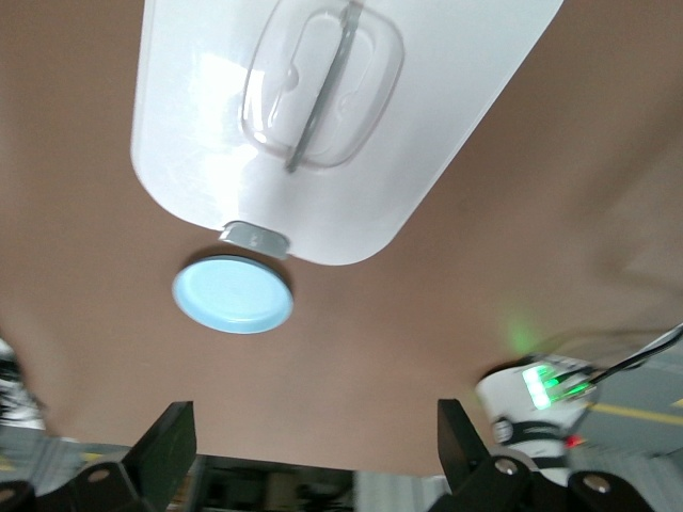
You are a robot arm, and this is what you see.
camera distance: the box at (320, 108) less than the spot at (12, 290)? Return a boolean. true
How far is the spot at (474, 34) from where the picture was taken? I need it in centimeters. about 26.5 cm
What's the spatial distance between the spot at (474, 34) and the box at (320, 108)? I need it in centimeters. about 11.3 cm
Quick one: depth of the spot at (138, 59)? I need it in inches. about 16.6 in
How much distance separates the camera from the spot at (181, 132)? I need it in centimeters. about 31.7 cm
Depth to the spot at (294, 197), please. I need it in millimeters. about 358 mm
